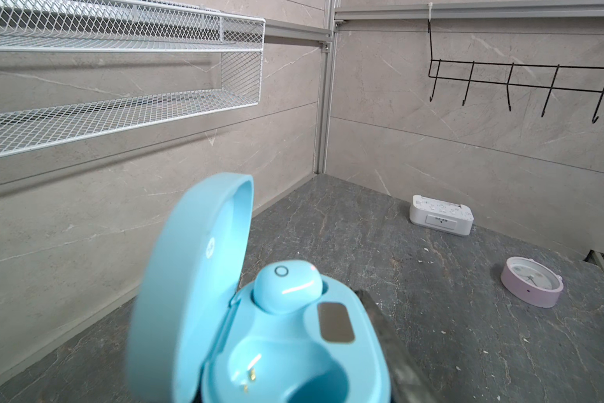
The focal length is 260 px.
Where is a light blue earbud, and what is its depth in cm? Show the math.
Position in the image: (288, 287)
Edges: (253, 291), (321, 282)
Apparent span = sqrt((321 - 253)^2 + (291 - 282)^2) = 69 px
True span: about 2.2 cm
Distance = focal length * true span / apparent span = 260 * 2.2 / 69 = 8.3 cm
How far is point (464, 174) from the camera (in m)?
0.734
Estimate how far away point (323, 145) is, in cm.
94.9
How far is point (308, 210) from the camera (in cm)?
70.5
